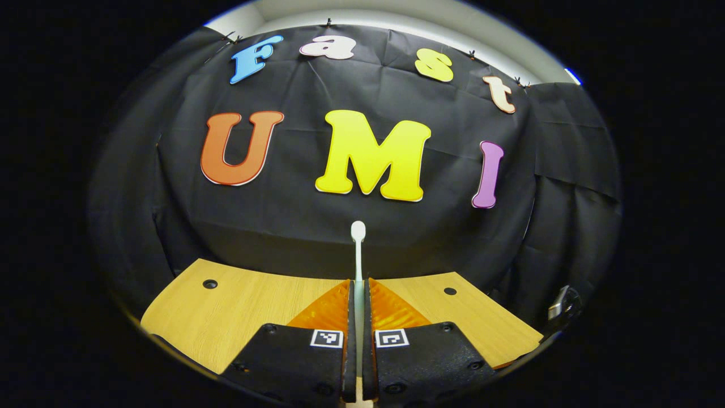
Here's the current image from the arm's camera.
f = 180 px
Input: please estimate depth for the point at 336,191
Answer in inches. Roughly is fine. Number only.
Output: 20
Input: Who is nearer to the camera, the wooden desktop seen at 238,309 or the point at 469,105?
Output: wooden desktop seen at 238,309
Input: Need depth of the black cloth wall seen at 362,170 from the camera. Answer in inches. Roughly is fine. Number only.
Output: 20
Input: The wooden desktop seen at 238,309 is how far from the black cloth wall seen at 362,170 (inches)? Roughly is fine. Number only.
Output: 22
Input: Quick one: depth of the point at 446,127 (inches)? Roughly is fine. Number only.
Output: 21
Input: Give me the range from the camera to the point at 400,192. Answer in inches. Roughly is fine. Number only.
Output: 21
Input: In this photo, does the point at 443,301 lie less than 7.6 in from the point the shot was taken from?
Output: no
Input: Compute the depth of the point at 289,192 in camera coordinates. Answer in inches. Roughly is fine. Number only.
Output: 20
